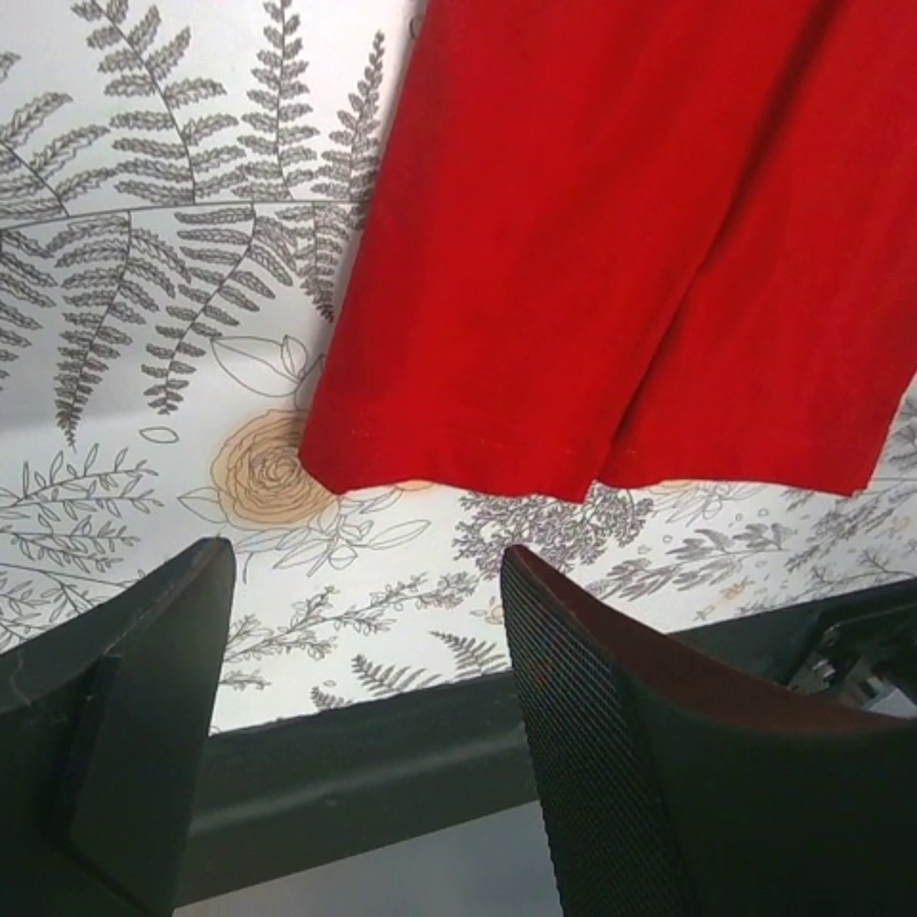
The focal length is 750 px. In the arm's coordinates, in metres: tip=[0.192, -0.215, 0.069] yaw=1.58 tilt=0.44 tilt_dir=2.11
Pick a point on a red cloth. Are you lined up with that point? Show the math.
Red cloth: at (677, 237)
Spot straight below the gripper: (279, 413)
Error right in the picture ≈ 0.105 m
Error up in the picture ≈ 0.035 m
Picture right, in the arm's axes = (cos(yaw), sin(yaw)) = (cos(1.58), sin(1.58)) = (-0.009, 1.000)
Picture up, in the arm's axes = (-sin(yaw), cos(yaw)) = (-1.000, -0.009)
Move = error right × picture right + error up × picture up = 0.105 × (-0.009, 1.000) + 0.035 × (-1.000, -0.009) = (-0.036, 0.105) m
Goal = tip + move = (0.192, -0.215) + (-0.036, 0.105) = (0.156, -0.110) m
Distance to move = √((-0.036)² + 0.105²) = 0.111 m
Lined up (within 0.02 m)? 0.111 ≥ 0.02, so no
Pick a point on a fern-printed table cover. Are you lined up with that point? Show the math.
Fern-printed table cover: at (65, 224)
Spot straight below the gripper: (279, 413)
Error right in the picture ≈ -0.040 m
Error up in the picture ≈ 0.053 m
Picture right, in the arm's axes = (cos(yaw), sin(yaw)) = (cos(1.58), sin(1.58)) = (-0.009, 1.000)
Picture up, in the arm's axes = (-sin(yaw), cos(yaw)) = (-1.000, -0.009)
Move = error right × picture right + error up × picture up = -0.040 × (-0.009, 1.000) + 0.053 × (-1.000, -0.009) = (-0.053, -0.040) m
Goal = tip + move = (0.192, -0.215) + (-0.053, -0.040) = (0.139, -0.255) m
Distance to move = √((-0.053)² + (-0.040)²) = 0.066 m
Lined up (within 0.02 m)? 0.066 ≥ 0.02, so no
